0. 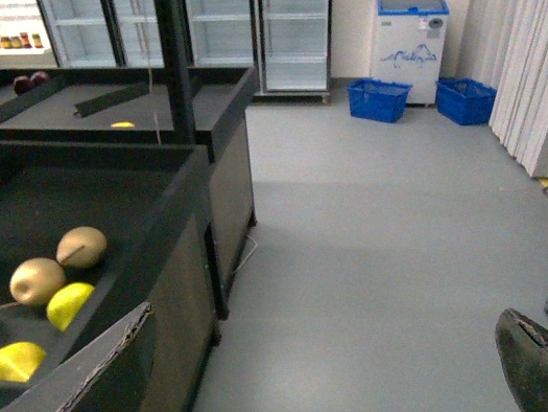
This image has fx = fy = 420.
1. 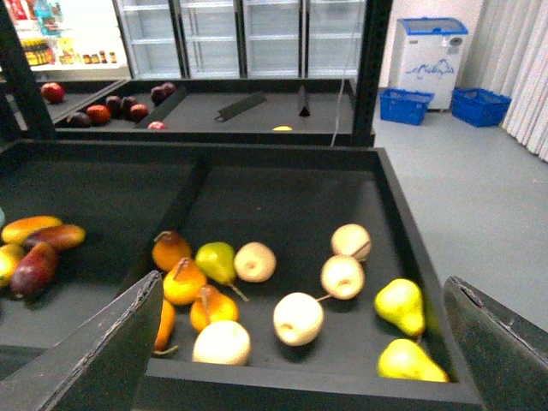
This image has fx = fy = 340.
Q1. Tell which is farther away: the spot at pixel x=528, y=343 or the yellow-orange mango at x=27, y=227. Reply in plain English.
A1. It would be the yellow-orange mango at x=27, y=227.

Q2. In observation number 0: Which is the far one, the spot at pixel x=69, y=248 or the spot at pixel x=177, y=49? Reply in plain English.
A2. That would be the spot at pixel x=177, y=49.

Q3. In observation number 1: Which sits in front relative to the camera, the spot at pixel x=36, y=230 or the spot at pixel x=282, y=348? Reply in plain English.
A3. The closer one is the spot at pixel x=282, y=348.

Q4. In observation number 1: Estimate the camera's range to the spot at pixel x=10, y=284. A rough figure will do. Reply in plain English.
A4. I'd estimate 0.63 m.

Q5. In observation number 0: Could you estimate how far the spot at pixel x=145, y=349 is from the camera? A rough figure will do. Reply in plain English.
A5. 0.09 m or so.

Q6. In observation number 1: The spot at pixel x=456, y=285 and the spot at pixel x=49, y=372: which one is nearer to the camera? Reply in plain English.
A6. I'd say the spot at pixel x=49, y=372.

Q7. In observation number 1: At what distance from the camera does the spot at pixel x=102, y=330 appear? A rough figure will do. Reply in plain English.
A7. Maybe 0.07 m.

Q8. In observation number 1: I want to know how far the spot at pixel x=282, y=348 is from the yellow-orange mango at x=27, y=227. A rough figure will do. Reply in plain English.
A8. Estimated: 0.63 m.

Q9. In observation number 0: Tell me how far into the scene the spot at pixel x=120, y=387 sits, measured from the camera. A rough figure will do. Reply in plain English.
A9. It's about 0.08 m away.

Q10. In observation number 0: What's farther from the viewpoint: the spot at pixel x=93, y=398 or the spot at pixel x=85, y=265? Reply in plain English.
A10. The spot at pixel x=85, y=265 is further away.

